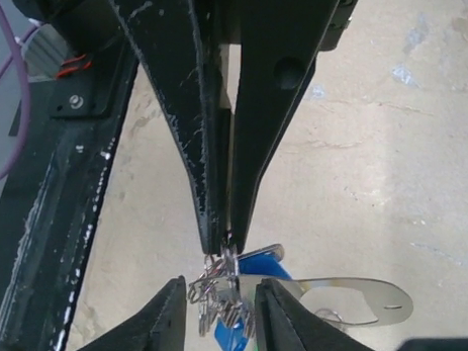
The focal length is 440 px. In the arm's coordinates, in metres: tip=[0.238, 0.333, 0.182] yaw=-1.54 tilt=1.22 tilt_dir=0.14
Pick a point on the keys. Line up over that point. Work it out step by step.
Keys: pixel (215, 292)
Going straight down, the gripper lands at: (237, 285)
Gap right in the picture ≈ -0.009 m
Gap up in the picture ≈ -0.002 m
Picture right, in the arm's axes = (cos(yaw), sin(yaw)) = (cos(-1.54), sin(-1.54)) = (0.031, -1.000)
Picture up, in the arm's axes = (-sin(yaw), cos(yaw)) = (1.000, 0.031)
Move = gap right × picture right + gap up × picture up = -0.009 × (0.031, -1.000) + (-0.002) × (1.000, 0.031) = (-0.002, 0.009) m
Target = tip + move = (0.238, 0.333) + (-0.002, 0.009) = (0.236, 0.342) m
Length of the move = √((-0.002)² + 0.009²) = 0.009 m
Lined up before the move (within 0.02 m)? 0.009 < 0.02, so yes
